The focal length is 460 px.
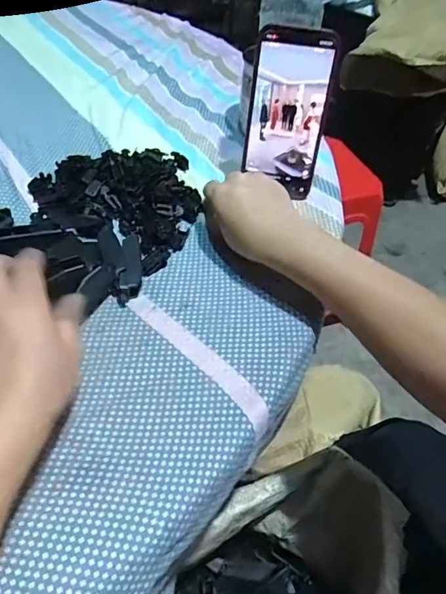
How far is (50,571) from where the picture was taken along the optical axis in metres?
0.258

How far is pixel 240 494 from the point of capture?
1.666 ft

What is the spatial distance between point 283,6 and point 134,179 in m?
0.216

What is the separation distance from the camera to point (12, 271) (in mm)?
313

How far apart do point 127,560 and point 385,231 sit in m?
1.820

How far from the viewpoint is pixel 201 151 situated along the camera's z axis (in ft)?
1.829

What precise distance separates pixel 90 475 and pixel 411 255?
5.741 feet

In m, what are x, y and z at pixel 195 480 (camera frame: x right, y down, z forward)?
(-0.018, 0.118, 0.298)

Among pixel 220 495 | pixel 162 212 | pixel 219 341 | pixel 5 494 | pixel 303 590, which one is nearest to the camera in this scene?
pixel 5 494

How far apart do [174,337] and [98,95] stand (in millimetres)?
433

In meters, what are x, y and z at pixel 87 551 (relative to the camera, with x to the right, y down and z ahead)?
(-0.078, 0.146, 0.266)

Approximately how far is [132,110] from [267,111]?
228 mm

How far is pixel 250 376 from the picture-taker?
0.352m

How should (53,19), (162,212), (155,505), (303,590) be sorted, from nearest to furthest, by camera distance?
(155,505)
(162,212)
(303,590)
(53,19)

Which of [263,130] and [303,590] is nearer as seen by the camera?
[263,130]

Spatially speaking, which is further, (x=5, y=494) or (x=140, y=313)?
(x=140, y=313)

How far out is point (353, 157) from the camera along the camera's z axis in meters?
1.164

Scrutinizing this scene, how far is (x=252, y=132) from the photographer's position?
478mm

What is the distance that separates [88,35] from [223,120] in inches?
14.53

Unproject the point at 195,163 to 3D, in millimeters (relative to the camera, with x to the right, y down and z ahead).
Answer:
(-31, -154, 537)

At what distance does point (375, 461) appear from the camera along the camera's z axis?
1.834ft

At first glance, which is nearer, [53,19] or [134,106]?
[134,106]

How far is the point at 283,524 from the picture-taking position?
1.811ft
